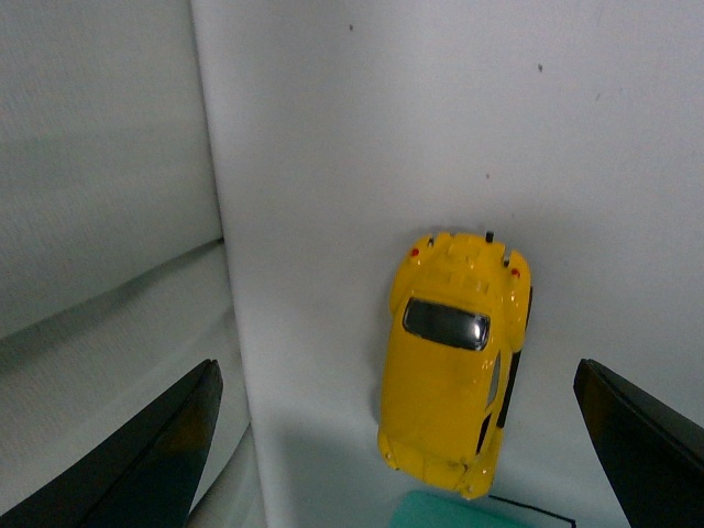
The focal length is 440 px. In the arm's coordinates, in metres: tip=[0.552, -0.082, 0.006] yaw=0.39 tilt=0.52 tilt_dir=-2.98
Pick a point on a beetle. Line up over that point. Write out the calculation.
Beetle: at (451, 369)
Where the gripper would land: (444, 294)
Error right in the image ≈ 0.007 m
Error up in the image ≈ -0.019 m
Image right, in the arm's axes = (cos(yaw), sin(yaw)) = (cos(0.39), sin(0.39)) = (0.925, 0.380)
Image up, in the arm's axes = (-sin(yaw), cos(yaw)) = (-0.380, 0.925)
Move = error right × image right + error up × image up = 0.007 × (0.925, 0.380) + (-0.019) × (-0.380, 0.925) = (0.014, -0.015) m
Target = tip + move = (0.552, -0.082) + (0.014, -0.015) = (0.566, -0.097) m
Length of the move = √(0.014² + (-0.015)²) = 0.021 m
Lined up to begin with (within 0.02 m)? 0.021 ≥ 0.02, so no
